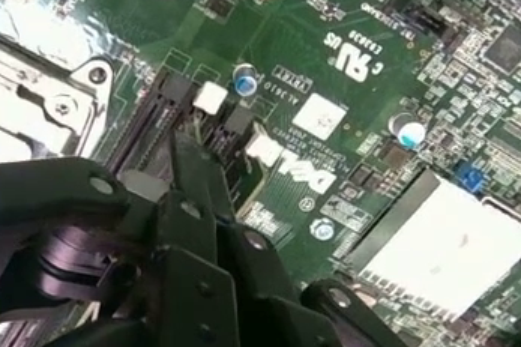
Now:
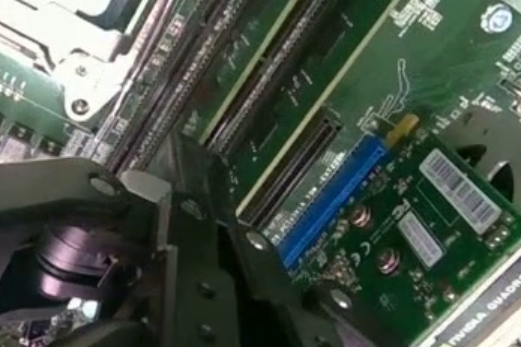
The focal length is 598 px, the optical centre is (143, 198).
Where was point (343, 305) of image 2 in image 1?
on the gripper
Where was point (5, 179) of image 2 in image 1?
on the gripper
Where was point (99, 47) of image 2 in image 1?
out of view
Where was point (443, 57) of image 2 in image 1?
[282, 255]
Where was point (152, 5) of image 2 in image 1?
hidden
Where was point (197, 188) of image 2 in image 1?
on the gripper
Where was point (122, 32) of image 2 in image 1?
hidden
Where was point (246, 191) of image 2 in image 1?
out of view
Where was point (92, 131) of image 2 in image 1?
out of view
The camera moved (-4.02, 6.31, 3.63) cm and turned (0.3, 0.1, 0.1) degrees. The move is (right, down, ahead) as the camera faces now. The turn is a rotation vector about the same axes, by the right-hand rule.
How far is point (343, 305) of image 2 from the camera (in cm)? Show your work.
Same point in image 1: it moves with the camera, so can't triangulate
Depth by eye: about 12.1 cm
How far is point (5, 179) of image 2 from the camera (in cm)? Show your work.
Same point in image 1: it moves with the camera, so can't triangulate
Depth by eye: about 10.4 cm
